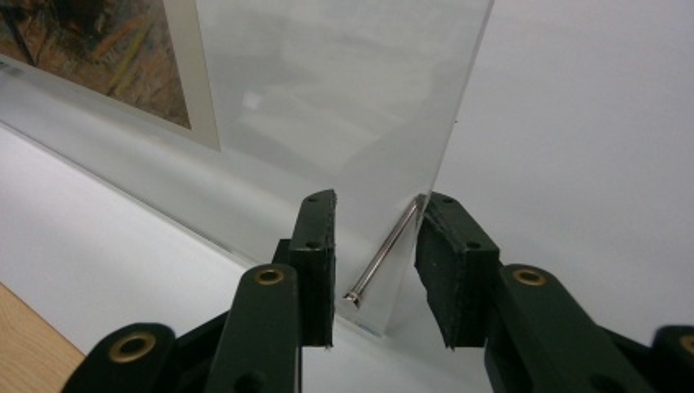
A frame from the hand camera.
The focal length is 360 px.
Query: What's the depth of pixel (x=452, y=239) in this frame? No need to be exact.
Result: Roughly 0.08 m.
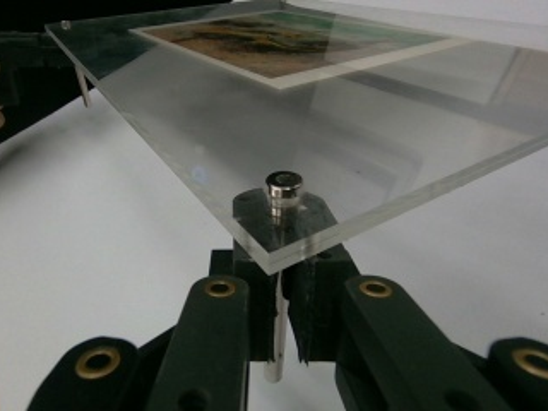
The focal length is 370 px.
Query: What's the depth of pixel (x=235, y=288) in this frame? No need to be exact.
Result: Roughly 0.07 m.
